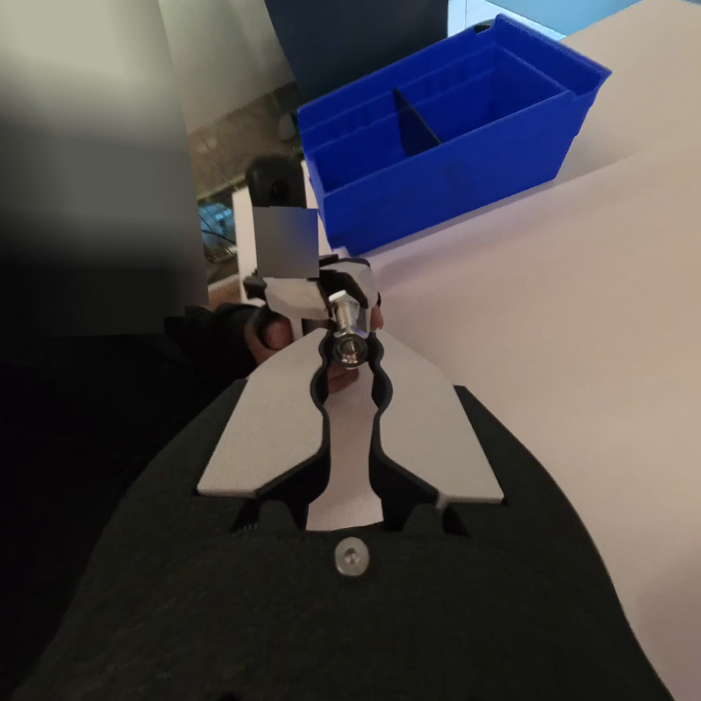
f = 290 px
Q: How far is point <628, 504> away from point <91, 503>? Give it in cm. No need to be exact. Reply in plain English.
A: 37 cm
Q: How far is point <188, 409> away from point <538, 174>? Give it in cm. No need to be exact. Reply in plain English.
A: 46 cm
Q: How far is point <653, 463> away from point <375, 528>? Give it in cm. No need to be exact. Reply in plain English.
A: 21 cm
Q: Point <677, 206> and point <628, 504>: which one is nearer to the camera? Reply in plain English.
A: Point <628, 504>.
